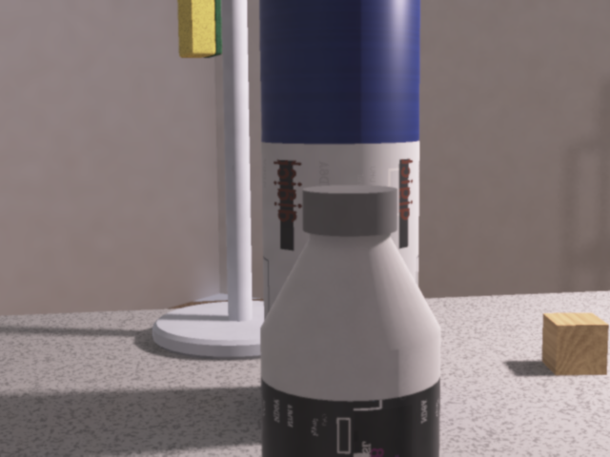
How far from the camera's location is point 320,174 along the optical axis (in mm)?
448

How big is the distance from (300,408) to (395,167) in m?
0.220

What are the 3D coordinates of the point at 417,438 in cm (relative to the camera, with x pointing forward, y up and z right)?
(26.3, -6.4, 3.4)

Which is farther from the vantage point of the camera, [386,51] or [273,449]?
[386,51]

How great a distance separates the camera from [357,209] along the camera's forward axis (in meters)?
0.261

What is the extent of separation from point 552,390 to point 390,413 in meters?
0.308

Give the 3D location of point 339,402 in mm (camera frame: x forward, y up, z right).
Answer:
(254, -51, 10)

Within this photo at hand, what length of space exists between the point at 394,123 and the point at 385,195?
19.4 centimetres

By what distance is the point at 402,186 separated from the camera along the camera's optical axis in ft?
1.511

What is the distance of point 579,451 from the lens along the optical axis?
0.437m

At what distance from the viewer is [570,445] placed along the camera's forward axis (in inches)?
17.57

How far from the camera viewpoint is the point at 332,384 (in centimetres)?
25.4

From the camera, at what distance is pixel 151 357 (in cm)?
61.8

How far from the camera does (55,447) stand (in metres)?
0.455

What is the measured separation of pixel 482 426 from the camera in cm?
47.5

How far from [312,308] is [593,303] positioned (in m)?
0.574

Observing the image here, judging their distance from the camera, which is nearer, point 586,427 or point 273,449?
point 273,449

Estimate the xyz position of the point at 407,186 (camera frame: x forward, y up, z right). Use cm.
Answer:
(46.4, 2.3, 5.5)

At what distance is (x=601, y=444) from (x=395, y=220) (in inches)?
9.66

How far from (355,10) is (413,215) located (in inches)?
4.47
